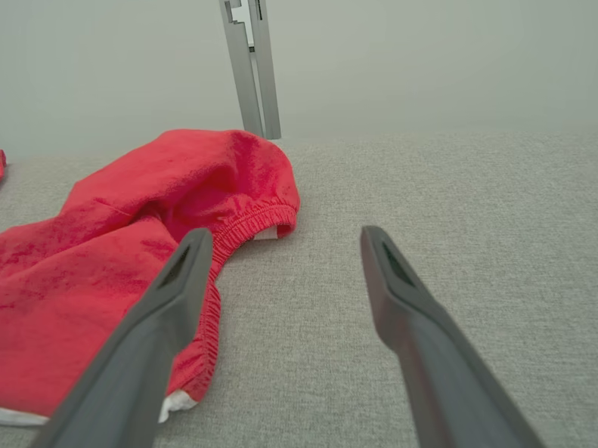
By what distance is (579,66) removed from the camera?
0.636 meters

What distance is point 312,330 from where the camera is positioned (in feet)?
0.705

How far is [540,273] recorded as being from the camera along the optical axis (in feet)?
0.774

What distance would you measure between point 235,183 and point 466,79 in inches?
22.48

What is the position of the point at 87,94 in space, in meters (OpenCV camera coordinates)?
(-0.446, -0.272, 0.743)

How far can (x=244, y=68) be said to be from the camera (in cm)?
68.8

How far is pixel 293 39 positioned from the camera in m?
0.650

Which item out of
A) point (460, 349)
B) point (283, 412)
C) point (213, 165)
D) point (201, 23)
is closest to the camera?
point (460, 349)

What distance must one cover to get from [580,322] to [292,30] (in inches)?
23.92

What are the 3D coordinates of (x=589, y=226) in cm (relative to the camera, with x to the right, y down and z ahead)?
(20.0, 0.1, 26.9)

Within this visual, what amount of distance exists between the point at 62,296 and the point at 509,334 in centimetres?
23.7

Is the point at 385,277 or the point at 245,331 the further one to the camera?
the point at 245,331

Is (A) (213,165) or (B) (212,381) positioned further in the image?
(A) (213,165)

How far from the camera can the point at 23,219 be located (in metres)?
0.336

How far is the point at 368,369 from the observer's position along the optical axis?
7.74 inches

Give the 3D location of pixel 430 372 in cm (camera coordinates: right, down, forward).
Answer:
(2.3, 2.7, 7.0)

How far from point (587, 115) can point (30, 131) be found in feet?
3.730

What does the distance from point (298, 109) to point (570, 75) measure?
46.9 centimetres

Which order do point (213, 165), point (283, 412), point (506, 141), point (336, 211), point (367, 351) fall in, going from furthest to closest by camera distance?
point (506, 141)
point (336, 211)
point (213, 165)
point (367, 351)
point (283, 412)

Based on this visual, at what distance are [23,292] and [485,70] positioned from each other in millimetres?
726

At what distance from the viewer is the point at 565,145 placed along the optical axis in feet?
1.238

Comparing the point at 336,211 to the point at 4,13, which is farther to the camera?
the point at 4,13

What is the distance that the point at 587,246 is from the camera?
253 millimetres
